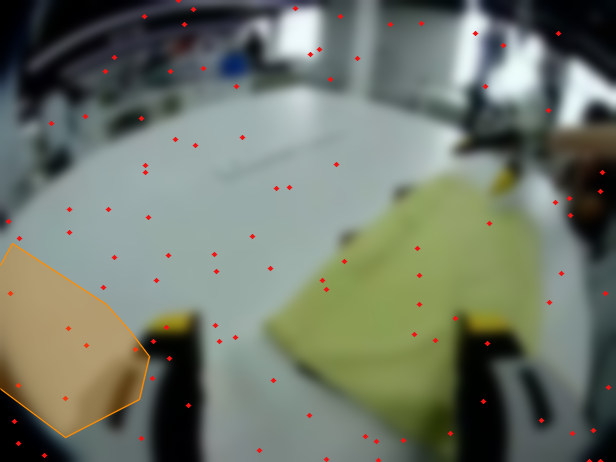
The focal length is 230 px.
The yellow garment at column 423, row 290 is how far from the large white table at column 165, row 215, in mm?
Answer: About 299 millimeters, straight-line.
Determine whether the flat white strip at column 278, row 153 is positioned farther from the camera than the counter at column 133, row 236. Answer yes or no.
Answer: yes
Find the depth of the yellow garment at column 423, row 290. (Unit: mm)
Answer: Depth: 172 millimeters.
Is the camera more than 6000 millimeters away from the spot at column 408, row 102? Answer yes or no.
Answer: no
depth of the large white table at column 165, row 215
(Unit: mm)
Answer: Maybe 248 millimeters.
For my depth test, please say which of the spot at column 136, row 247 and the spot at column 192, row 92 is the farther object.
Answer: It's the spot at column 192, row 92.
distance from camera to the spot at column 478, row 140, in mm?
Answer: It's roughly 287 millimeters from the lens.
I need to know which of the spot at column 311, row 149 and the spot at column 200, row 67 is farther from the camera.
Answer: The farther one is the spot at column 200, row 67.
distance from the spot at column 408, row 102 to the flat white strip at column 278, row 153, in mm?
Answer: approx 3078 millimeters
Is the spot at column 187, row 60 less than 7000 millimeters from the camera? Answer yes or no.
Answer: yes
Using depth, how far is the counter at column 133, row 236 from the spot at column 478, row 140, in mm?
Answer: approx 538 millimeters
